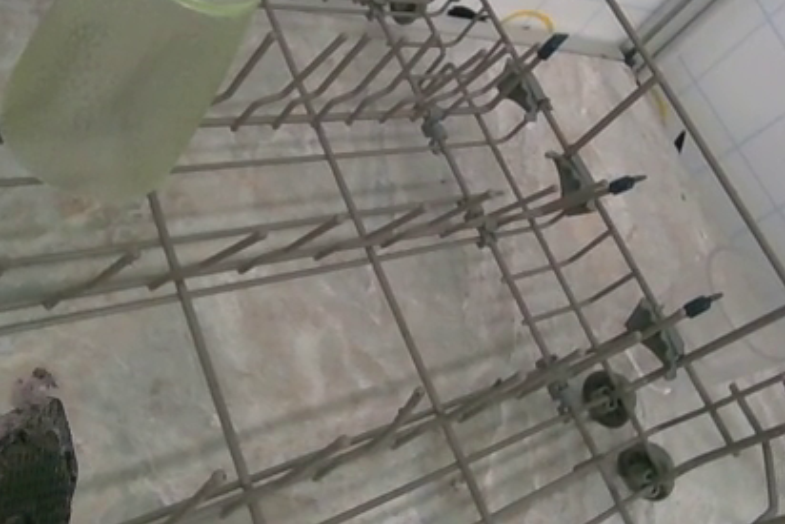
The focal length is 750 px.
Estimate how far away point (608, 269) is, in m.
0.57
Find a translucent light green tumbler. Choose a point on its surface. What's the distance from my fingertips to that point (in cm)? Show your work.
Where the fingertips would meet: pixel (434, 438), depth ≈ 9.6 cm
Translucent light green tumbler: pixel (115, 80), depth ≈ 27.9 cm
Forward = object depth − fingertip depth = 27.9 − 9.6 = 18.3 cm
Right of the fingertips ≈ -11.7 cm
Down from the fingertips ≈ -7.0 cm
Total distance = √(forward² + right² + down²) = √(18.3² + (-11.7)² + (-7.0)²) = 22.8 cm
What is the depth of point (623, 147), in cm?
68.8
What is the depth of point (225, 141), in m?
0.45
